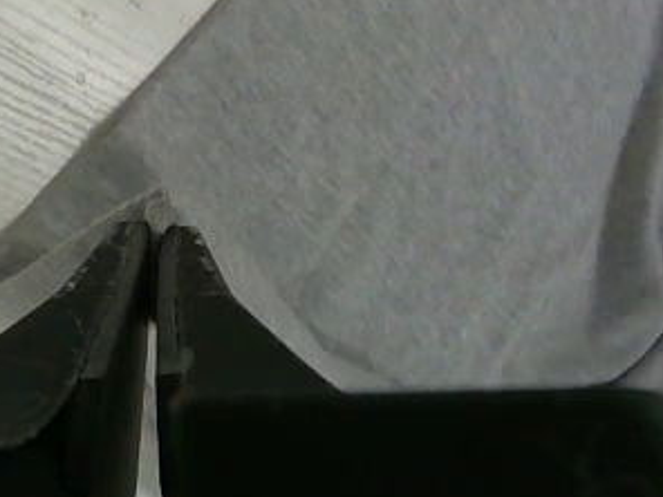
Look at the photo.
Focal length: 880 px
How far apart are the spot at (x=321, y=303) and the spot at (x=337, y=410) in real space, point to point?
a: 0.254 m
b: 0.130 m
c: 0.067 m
a
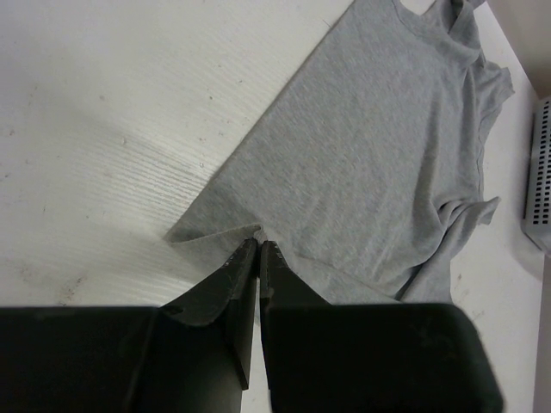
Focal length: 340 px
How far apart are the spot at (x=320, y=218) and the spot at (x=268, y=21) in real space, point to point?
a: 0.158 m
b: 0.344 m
a
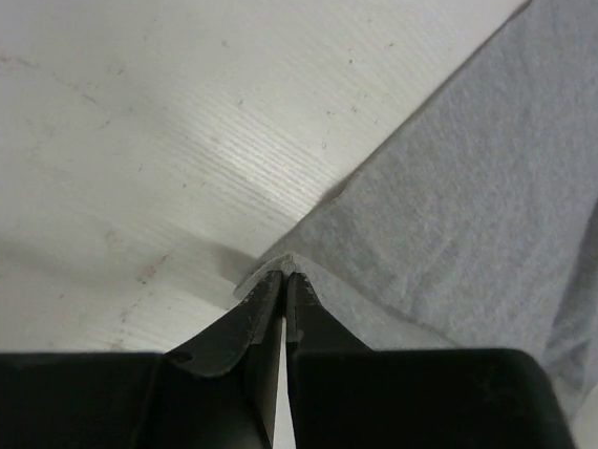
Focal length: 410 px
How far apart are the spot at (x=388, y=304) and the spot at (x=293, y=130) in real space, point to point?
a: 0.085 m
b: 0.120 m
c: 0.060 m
b
